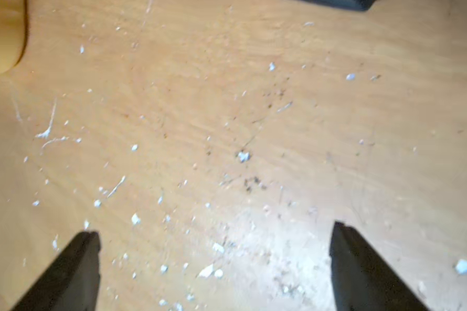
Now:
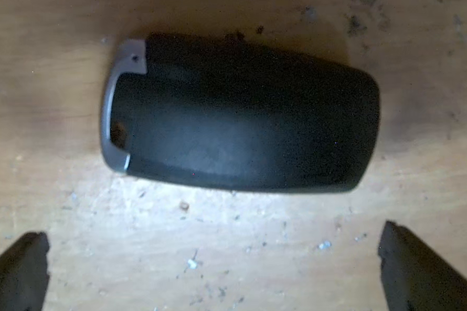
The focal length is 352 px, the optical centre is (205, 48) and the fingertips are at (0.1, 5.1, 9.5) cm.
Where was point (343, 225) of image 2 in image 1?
[365, 64]
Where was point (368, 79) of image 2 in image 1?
out of view
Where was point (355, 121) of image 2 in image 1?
out of view
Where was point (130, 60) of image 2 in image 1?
out of view
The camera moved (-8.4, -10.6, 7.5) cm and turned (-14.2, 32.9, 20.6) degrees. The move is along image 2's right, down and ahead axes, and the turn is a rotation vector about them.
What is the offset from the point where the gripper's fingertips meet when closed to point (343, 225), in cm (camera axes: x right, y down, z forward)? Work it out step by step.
In image 1: (365, 64)
Lens distortion: small
With the camera's turn undone = (365, 64) rotated by (14.2, -32.9, -20.6) degrees = (137, -42)
Parallax in y = -42 - 225 = -267 px
Pixels from centre = -42 - 48 = -90 px
Depth = (focal length * move down - pixels from centre * move ahead) / parallax = (352 * (-10.6) - (-90) * 7.5) / (-267) = (-3731.2 - (-675)) / (-267) = -3056.2 / (-267) = 11.4 cm
Right of the camera ≈ 4.5 cm
Down from the camera ≈ 5.4 cm
Offset = (right, down, depth) - fingertips = (4.5, 5.4, 11.4) - (0.1, 5.1, 9.5) = (4.4, 0.3, 1.9) cm
Would closing now pinch that exact spot? no
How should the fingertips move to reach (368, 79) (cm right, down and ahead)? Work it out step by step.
In image 1: out of view, so can't triangulate
Estimated depth ≈ 9.2 cm
Right of the camera = (x - centre x) * depth / focal length = (368 - 205) * 9.2 / 352 = 4.3 cm
Down from the camera = (y - centre y) * depth / focal length = (79 - 48) * 9.2 / 352 = 0.8 cm
Offset = (right, down, depth) - fingertips = (4.3, 0.8, 9.2) - (0.1, 5.1, 9.5) = (4.2, -4.3, -0.3) cm
Would closing now pinch that exact spot? no
